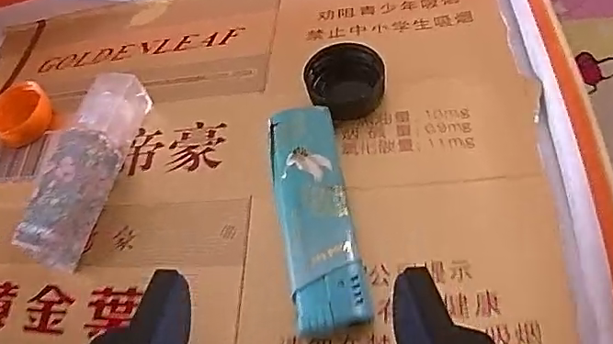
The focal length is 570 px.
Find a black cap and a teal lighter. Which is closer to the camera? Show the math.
Black cap: at (345, 73), depth ≈ 21.0 cm
Teal lighter: at (329, 281), depth ≈ 15.9 cm
Compare the depths: 15.9 < 21.0
Answer: teal lighter
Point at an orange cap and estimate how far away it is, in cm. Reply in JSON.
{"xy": [23, 115], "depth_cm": 24.2}
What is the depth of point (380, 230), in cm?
17.9
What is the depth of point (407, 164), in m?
0.193
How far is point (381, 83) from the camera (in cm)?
20.3
